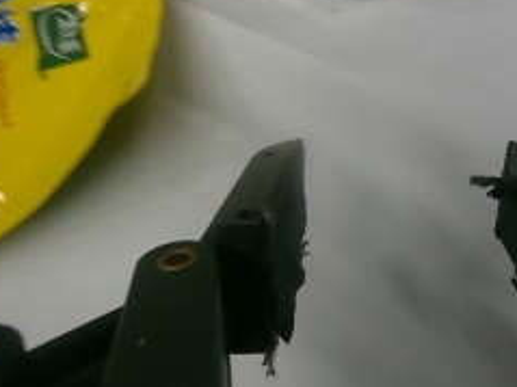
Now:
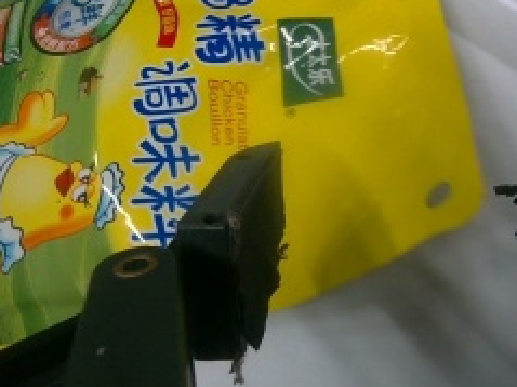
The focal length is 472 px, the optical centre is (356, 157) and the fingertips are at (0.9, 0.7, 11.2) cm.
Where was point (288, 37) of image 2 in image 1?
[40, 21]
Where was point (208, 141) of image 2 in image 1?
out of view
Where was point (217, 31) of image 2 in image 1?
out of view
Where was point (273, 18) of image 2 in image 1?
[27, 9]
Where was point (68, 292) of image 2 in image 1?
out of view
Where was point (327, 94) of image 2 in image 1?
[76, 58]
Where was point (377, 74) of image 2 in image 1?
[118, 37]
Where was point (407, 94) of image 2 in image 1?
[143, 48]
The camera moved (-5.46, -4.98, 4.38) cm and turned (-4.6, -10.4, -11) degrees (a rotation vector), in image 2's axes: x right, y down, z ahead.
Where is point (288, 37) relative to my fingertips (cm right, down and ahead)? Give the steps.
Match in image 1: (40, 21)
Lens distortion: small
With the camera's turn undone = (40, 21) rotated by (4.6, 10.4, 11) degrees = (176, -53)
Parallax in x = 176 - 288 = -112 px
Pixels from centre = 176 - 356 = -180 px
Depth = (focal length · move right - pixels from centre · move ahead) / parallax = (472 · (-5.46) - (-180) · 4.38) / (-112) = (-2577.12 - (-788.4)) / (-112) = -1788.72 / (-112) = 16.0 cm
Right of the camera = (x - centre x) · depth / focal length = (288 - 356) · 16.0 / 472 = -2.3 cm
Down from the camera = (y - centre y) · depth / focal length = (37 - 157) · 16.0 / 472 = -4.1 cm
Offset = (right, down, depth) - fingertips = (-2.3, -4.1, 16.0) - (0.9, 0.7, 11.2) = (-3.2, -4.8, 4.8) cm
Would the fingertips close on that exact spot? no
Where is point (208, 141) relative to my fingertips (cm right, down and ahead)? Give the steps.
Match in image 1: out of view, so can't triangulate
Depth ≈ 14.5 cm
Right of the camera = (x - centre x) · depth / focal length = (208 - 356) · 14.5 / 472 = -4.5 cm
Down from the camera = (y - centre y) · depth / focal length = (141 - 157) · 14.5 / 472 = -0.5 cm
Offset = (right, down, depth) - fingertips = (-4.5, -0.5, 14.5) - (0.9, 0.7, 11.2) = (-5.4, -1.2, 3.3) cm
Would the fingertips close on that exact spot? no
